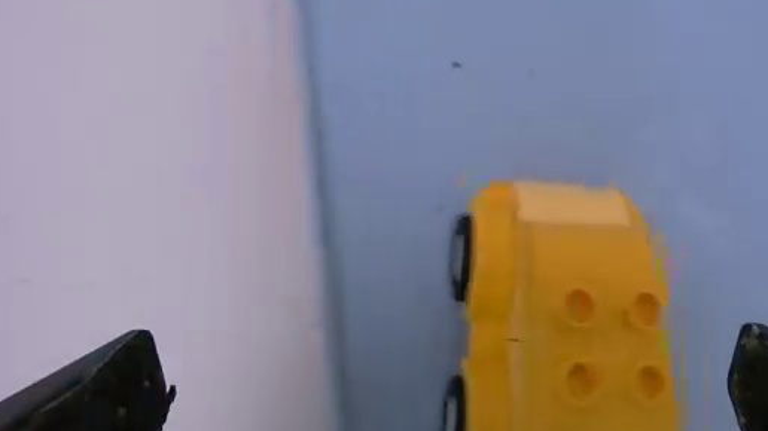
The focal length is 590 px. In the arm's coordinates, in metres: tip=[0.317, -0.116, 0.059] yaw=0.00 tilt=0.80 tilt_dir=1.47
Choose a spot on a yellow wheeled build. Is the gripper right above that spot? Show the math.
Yellow wheeled build: at (558, 407)
Spot straight below the gripper: (417, 358)
Gap right in the image ≈ 0.029 m
Gap up in the image ≈ -0.010 m
Image right, in the arm's axes = (cos(yaw), sin(yaw)) = (cos(0.00), sin(0.00)) = (1.000, 0.000)
Image up, in the arm's axes = (-sin(yaw), cos(yaw)) = (0.000, 1.000)
Move = gap right * image right + gap up * image up = 0.029 * (1.000, 0.000) + (-0.010) * (0.000, 1.000) = (0.029, -0.010) m
Target = tip + move = (0.317, -0.116) + (0.029, -0.010) = (0.346, -0.126) m
Distance to move = sqrt(0.029^2 + (-0.010)^2) = 0.031 m
Lined up (within 0.02 m)? 0.031 >= 0.02, so no
